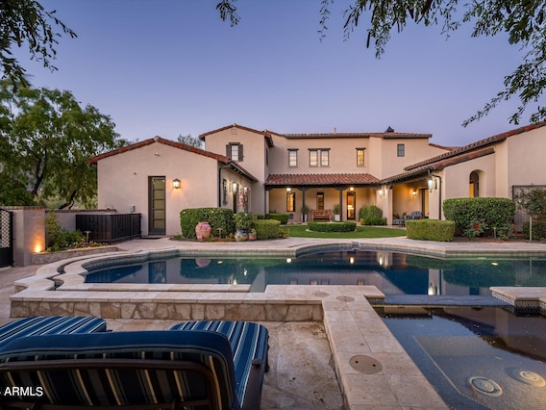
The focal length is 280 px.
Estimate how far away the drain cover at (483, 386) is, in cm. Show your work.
Opposite edges: (468, 379), (502, 393)
Physical size ≈ 35.5 cm
Apparent size = √((502 − 468)² + (393 − 379)²) = 37 px
Depth = focal length × physical size / apparent size = 280 × 35.5 / 37 = 268.6 cm
